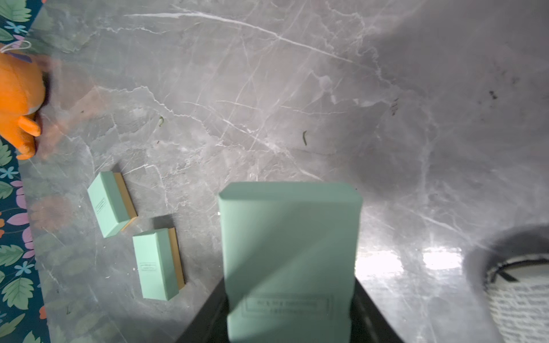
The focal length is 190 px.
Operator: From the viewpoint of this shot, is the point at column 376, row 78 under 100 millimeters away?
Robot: nope
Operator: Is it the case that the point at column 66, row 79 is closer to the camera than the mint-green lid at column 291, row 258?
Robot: nope
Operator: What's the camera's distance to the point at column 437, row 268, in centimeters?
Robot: 14 centimeters
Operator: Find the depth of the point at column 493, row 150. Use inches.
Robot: 5 inches
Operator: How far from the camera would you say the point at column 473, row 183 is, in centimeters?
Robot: 13 centimeters
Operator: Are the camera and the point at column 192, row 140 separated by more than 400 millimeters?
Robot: nope
